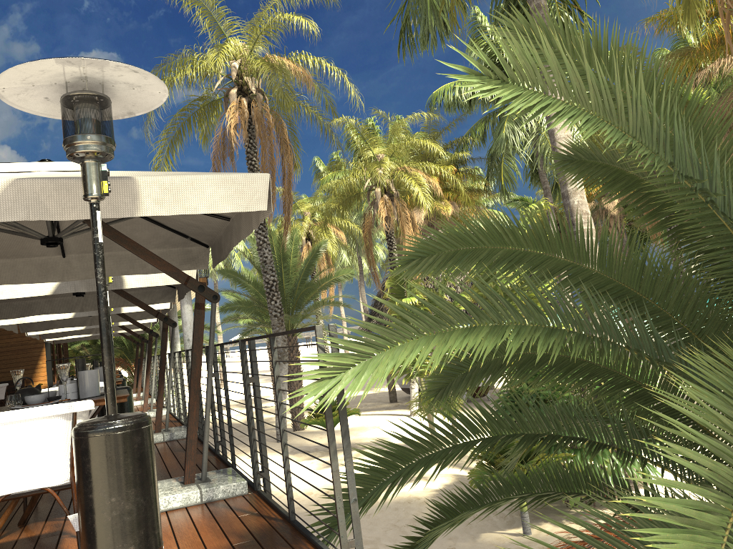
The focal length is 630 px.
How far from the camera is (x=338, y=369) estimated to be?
2566 millimetres

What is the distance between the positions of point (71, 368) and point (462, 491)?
94.2 feet

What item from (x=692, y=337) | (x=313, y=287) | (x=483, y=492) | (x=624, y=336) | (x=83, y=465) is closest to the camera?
(x=83, y=465)

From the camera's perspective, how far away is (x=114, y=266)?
5.39 metres

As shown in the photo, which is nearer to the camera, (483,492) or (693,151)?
(693,151)

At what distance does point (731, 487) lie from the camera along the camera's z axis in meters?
1.38

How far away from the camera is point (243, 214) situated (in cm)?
426

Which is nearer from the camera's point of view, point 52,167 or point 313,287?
point 52,167

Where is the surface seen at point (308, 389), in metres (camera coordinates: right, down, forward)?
(-0.23, 0.51, 2.53)

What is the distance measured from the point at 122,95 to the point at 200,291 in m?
1.78

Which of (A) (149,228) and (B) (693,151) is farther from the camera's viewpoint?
(A) (149,228)

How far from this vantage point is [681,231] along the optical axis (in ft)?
12.4

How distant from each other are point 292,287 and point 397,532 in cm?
1144

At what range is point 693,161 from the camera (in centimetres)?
259

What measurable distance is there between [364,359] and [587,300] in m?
3.35

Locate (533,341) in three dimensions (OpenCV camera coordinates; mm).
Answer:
(659, 312, 2501)

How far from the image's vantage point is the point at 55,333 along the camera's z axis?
14.2 m

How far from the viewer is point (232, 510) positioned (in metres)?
3.75

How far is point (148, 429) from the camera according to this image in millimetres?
2608

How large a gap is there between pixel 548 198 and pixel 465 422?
2490 cm

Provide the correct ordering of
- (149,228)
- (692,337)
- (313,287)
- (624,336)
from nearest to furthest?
1. (624,336)
2. (692,337)
3. (149,228)
4. (313,287)

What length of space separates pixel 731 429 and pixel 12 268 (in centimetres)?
519

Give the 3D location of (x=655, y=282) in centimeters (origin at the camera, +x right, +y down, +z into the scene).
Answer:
(154, 10, 338)
